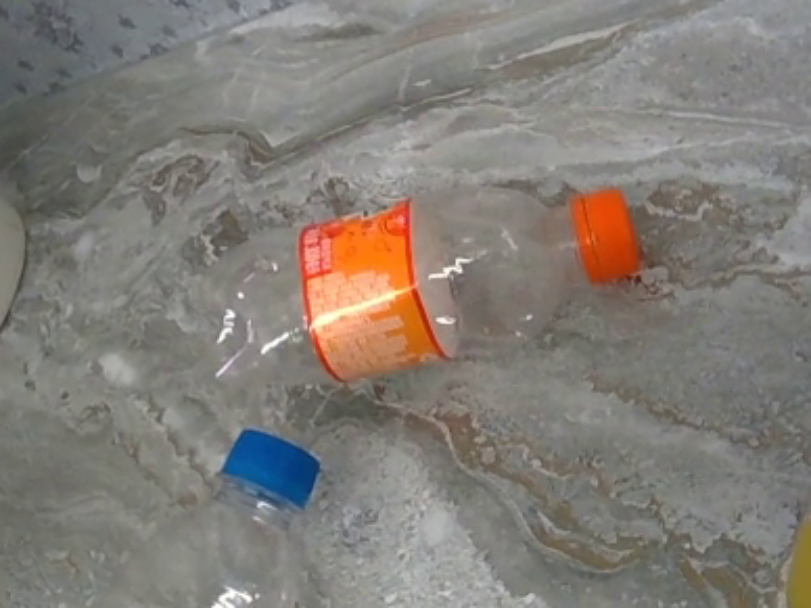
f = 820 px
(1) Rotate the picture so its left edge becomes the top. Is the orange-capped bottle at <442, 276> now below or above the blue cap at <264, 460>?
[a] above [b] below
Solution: [b]
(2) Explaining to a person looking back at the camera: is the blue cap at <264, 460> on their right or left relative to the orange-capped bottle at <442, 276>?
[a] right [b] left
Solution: [a]
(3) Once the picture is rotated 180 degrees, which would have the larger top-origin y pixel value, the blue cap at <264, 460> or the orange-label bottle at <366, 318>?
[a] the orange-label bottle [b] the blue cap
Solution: [a]
